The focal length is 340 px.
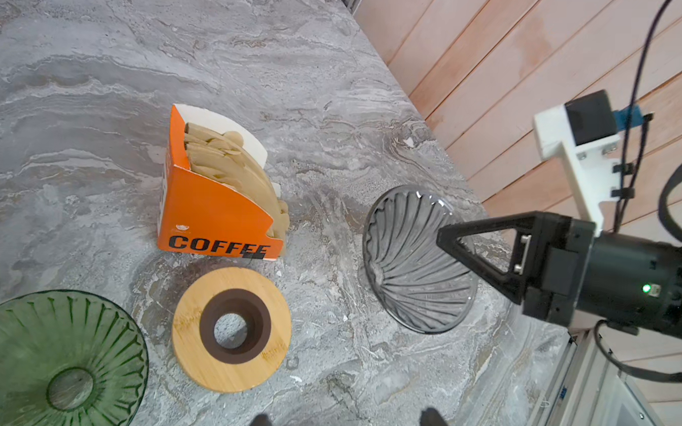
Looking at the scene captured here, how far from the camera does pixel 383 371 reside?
36.6cm

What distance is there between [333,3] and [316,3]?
4.1 cm

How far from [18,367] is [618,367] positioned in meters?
0.774

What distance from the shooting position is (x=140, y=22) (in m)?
0.413

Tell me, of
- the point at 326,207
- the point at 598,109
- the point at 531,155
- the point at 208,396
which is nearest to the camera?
the point at 598,109

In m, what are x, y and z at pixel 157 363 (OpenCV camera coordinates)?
(-0.150, 0.116, 0.276)

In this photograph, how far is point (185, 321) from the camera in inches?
10.80

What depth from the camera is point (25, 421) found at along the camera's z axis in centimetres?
20.3

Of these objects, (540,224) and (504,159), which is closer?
(540,224)

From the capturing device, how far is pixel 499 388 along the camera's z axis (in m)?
0.433

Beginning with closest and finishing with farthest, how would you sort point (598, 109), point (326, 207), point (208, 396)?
point (598, 109) → point (208, 396) → point (326, 207)

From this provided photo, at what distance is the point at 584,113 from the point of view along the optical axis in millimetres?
238

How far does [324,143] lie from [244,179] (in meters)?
0.196

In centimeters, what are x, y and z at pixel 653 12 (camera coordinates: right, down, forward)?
(38.2, -22.8, 42.7)

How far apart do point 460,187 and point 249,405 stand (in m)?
0.446

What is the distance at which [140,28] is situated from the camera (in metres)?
0.408

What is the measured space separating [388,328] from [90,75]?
402 mm

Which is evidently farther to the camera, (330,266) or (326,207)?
(326,207)

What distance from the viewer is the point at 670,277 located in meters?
0.208

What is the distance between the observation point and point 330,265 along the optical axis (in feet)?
1.285

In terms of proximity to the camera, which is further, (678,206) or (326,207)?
(678,206)

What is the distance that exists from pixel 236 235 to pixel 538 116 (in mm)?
259

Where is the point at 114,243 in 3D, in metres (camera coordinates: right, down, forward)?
(-0.197, 0.026, 0.299)
